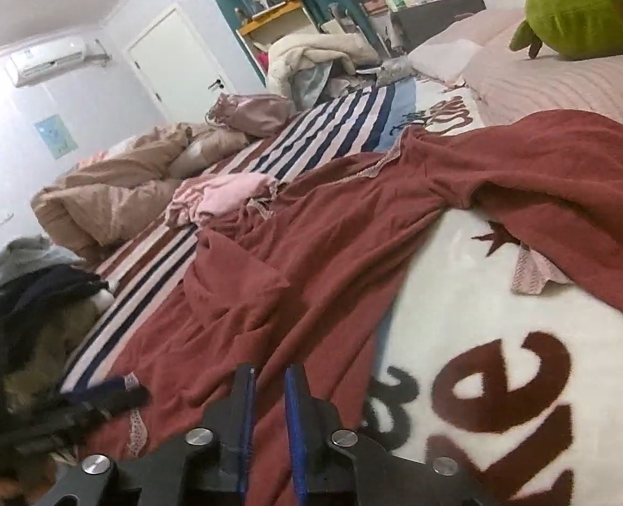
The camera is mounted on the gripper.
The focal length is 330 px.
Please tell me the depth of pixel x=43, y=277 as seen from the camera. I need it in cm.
About 39.3 centimeters.
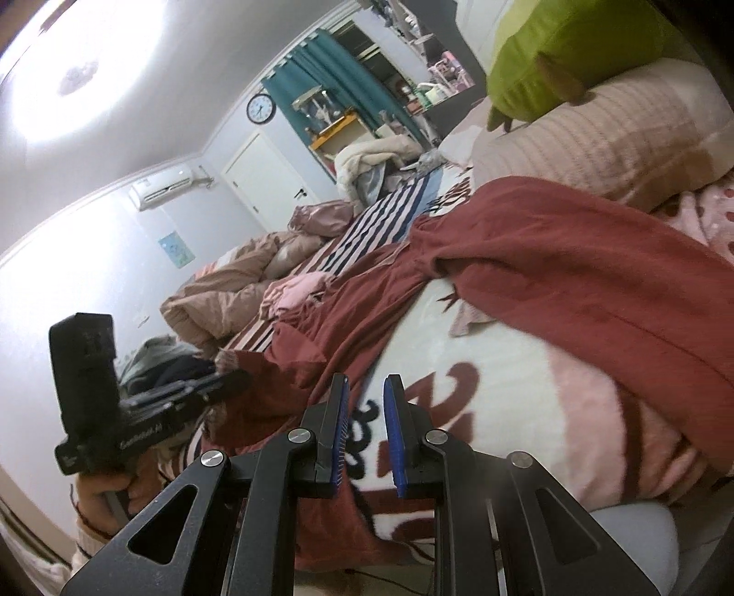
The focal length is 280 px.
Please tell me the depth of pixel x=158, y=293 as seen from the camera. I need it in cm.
About 221.3 centimeters.
